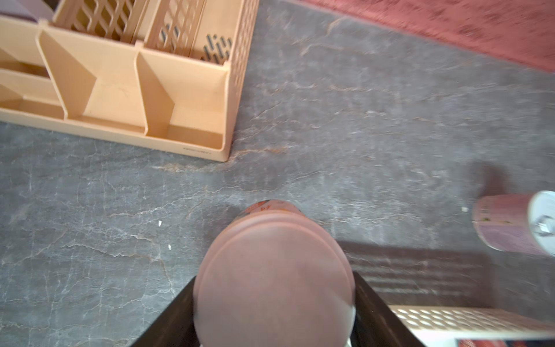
### Estimate depth: point column 55, row 256.
215 millimetres

### distance from camera to point column 345, row 14?
344 millimetres

### Point column 285, row 284 is how far from the camera?
75 millimetres

